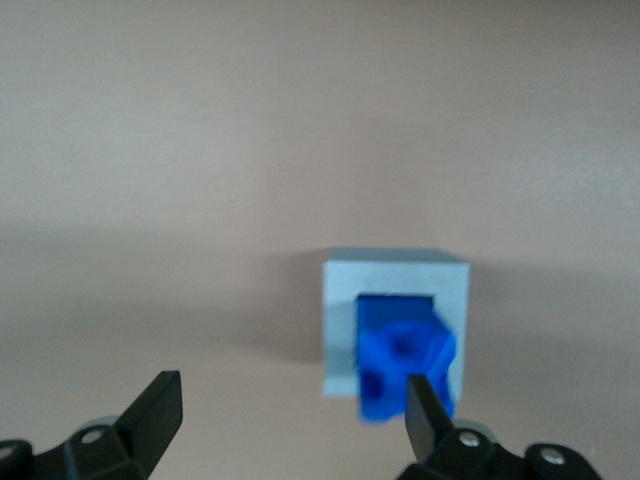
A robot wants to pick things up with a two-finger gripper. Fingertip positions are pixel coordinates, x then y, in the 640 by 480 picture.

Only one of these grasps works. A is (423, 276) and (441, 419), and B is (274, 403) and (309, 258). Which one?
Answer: A

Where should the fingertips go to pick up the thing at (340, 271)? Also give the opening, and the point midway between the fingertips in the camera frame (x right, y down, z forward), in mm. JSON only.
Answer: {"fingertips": [[322, 371], [480, 355]], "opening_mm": 89, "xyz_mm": [43, 69, 216]}

